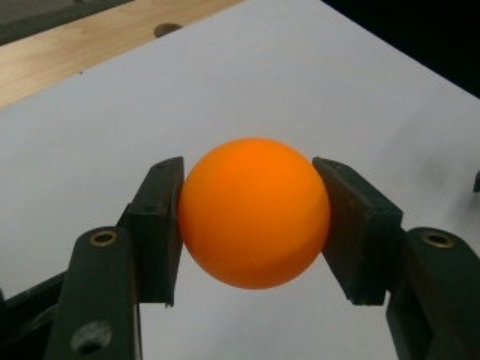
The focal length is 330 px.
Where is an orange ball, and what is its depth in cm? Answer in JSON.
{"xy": [252, 210], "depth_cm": 7.9}
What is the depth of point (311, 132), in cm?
35.3
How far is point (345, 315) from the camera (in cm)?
25.2
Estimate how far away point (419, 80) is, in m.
0.450
